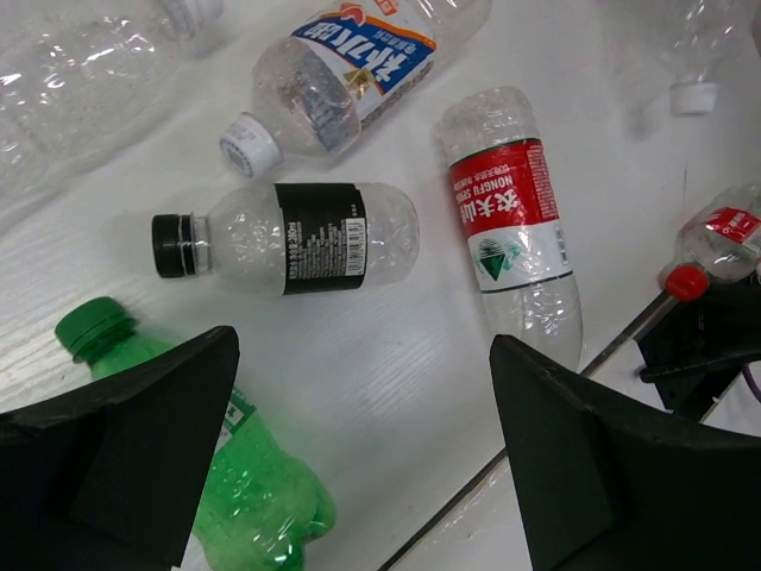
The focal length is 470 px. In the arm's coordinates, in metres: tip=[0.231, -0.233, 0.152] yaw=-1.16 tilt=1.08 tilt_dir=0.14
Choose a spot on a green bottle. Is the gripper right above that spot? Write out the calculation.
Green bottle: pixel (265, 504)
Spot straight below the gripper: (266, 347)
Gap right in the image ≈ -0.011 m
Gap up in the image ≈ -0.070 m
Image right, in the arm's axes = (cos(yaw), sin(yaw)) = (cos(-1.16), sin(-1.16)) = (0.399, -0.917)
Image up, in the arm's axes = (-sin(yaw), cos(yaw)) = (0.917, 0.399)
Move = gap right × image right + gap up × image up = -0.011 × (0.399, -0.917) + (-0.070) × (0.917, 0.399) = (-0.069, -0.018) m
Goal = tip + move = (0.231, -0.233) + (-0.069, -0.018) = (0.162, -0.251) m
Distance to move = √((-0.069)² + (-0.018)²) = 0.071 m
Lined up (within 0.02 m)? 0.071 ≥ 0.02, so no
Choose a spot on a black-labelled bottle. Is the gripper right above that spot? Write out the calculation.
Black-labelled bottle: pixel (274, 238)
Spot straight below the gripper: (266, 347)
Gap right in the image ≈ -0.011 m
Gap up in the image ≈ 0.050 m
Image right, in the arm's axes = (cos(yaw), sin(yaw)) = (cos(-1.16), sin(-1.16)) = (0.399, -0.917)
Image up, in the arm's axes = (-sin(yaw), cos(yaw)) = (0.917, 0.399)
Move = gap right × image right + gap up × image up = -0.011 × (0.399, -0.917) + 0.050 × (0.917, 0.399) = (0.041, 0.030) m
Goal = tip + move = (0.231, -0.233) + (0.041, 0.030) = (0.272, -0.203) m
Distance to move = √(0.041² + 0.030²) = 0.051 m
Lined up (within 0.02 m)? 0.051 ≥ 0.02, so no
